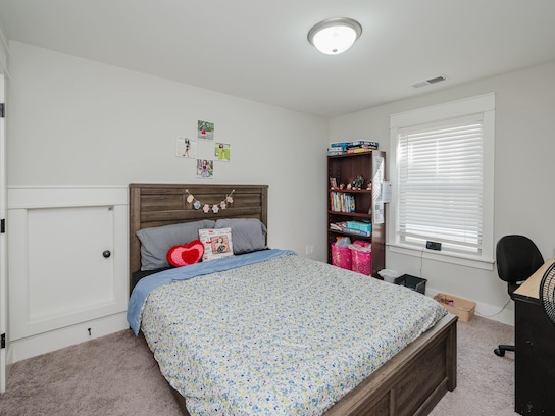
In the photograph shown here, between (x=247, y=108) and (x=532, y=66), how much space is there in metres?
2.79

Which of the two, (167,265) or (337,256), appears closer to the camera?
(167,265)

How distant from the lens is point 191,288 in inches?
81.1

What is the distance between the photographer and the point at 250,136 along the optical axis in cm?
349

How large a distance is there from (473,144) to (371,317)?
238 cm

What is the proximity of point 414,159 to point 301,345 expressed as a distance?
2846mm

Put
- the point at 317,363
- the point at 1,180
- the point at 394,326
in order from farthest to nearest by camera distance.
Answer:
1. the point at 1,180
2. the point at 394,326
3. the point at 317,363

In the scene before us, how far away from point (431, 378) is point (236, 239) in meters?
1.98

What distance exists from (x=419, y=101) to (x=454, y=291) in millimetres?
2182

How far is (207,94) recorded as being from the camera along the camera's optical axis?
311cm

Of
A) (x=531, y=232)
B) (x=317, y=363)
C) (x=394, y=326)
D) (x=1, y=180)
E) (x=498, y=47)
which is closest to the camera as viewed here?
(x=317, y=363)

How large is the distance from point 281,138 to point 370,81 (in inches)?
52.4

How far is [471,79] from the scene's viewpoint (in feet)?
9.25

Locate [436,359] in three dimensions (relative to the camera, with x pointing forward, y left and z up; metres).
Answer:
(1.77, -0.98, -0.94)

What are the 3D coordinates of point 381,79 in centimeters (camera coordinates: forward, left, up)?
(281, -102, 128)

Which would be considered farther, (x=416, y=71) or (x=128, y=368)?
(x=416, y=71)

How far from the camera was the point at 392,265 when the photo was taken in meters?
3.67

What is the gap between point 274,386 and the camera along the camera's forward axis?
1085 mm

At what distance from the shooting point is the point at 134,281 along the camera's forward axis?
2507 millimetres

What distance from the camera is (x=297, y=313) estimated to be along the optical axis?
1683 mm

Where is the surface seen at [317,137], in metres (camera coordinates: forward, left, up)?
(4.21, -0.60, 1.05)

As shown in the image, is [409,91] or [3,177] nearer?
[3,177]

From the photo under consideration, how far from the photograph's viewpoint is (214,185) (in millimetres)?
3117
